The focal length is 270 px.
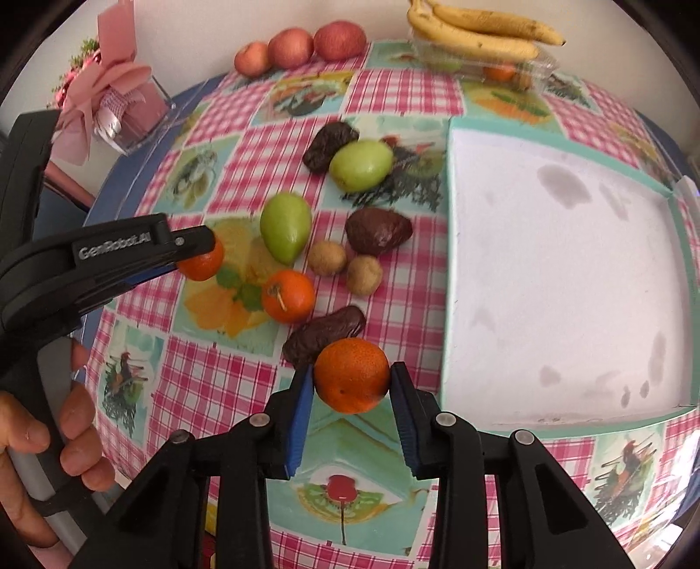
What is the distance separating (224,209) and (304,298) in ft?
0.474

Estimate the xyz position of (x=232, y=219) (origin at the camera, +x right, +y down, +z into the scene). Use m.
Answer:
(-0.107, -0.075, 0.224)

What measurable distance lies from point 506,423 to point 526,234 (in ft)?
0.437

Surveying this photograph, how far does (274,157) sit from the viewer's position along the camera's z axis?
0.773ft

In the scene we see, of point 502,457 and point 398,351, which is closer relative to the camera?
point 502,457

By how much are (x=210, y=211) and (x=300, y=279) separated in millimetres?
150

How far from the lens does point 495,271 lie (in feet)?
0.533

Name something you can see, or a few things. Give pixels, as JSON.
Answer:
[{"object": "tray", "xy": [455, 263]}]

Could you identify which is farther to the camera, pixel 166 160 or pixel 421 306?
pixel 166 160

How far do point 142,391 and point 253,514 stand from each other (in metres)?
0.241

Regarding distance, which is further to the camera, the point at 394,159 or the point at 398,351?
the point at 394,159

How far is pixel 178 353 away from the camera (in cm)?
20.1

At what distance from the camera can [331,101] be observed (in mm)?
241

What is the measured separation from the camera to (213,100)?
0.313m

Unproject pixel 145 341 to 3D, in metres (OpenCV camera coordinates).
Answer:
(-0.208, 0.041, 0.214)

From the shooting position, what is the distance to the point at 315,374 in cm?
11.8

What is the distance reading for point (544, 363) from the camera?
0.460ft

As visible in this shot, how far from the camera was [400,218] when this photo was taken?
165 mm
